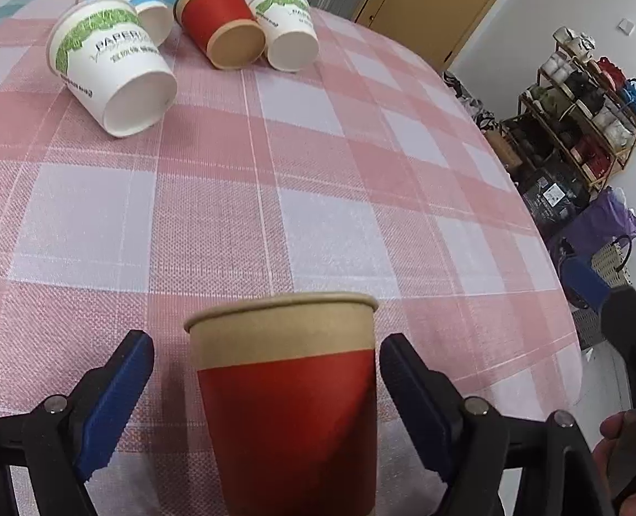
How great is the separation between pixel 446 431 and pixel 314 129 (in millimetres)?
255

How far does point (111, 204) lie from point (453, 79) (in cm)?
266.8

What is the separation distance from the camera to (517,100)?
6.154 feet

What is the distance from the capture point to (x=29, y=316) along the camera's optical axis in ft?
0.358

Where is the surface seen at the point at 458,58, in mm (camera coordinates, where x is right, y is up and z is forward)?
(1239, 1612, 2294)

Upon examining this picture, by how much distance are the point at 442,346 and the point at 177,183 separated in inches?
7.90

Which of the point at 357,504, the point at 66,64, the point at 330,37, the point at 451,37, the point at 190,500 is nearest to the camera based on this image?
the point at 357,504

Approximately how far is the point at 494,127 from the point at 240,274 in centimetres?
219.2

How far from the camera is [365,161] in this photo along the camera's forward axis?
0.282 metres

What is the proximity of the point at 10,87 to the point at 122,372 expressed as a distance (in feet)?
0.811

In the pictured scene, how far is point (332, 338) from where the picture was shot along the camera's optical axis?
0.306ft

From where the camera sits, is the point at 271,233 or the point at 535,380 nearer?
the point at 271,233

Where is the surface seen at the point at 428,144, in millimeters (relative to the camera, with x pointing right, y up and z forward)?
(133, 130, 368)

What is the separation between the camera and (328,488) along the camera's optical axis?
8.4 centimetres

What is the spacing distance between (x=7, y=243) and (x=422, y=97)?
0.522m

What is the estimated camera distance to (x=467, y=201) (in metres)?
0.341

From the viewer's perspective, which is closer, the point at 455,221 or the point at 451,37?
the point at 455,221

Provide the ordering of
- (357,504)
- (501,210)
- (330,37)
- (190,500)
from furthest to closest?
(330,37), (501,210), (190,500), (357,504)

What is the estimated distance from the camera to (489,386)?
22.2 cm

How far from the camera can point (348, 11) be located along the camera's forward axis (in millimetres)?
1376

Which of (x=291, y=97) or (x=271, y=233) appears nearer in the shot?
(x=271, y=233)

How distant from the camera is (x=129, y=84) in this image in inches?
5.70

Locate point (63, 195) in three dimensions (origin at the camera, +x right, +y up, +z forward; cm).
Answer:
(-13.6, 3.3, 14.3)
